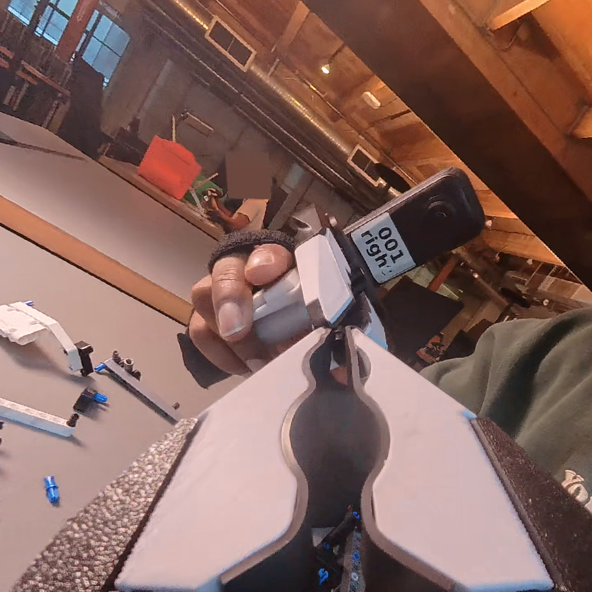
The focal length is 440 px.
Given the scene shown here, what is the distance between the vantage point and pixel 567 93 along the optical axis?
4.015m

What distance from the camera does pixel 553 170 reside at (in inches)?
163.39

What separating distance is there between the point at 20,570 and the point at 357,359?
0.646 ft

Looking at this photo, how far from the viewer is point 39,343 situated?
40.3cm

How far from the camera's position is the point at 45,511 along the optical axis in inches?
9.37

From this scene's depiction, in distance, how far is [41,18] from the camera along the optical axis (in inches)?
188.09

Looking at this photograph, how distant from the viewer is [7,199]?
0.623 meters

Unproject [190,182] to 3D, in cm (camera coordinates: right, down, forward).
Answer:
(-66.5, -69.3, 322.4)

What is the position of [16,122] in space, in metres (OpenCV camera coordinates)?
(-0.709, -0.420, 1.355)

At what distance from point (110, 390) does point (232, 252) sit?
0.750 ft

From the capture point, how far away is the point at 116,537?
0.068 m

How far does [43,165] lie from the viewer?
3.286ft

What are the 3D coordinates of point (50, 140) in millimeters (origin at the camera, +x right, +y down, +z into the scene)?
(-702, -425, 1510)

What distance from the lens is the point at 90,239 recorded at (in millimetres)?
682
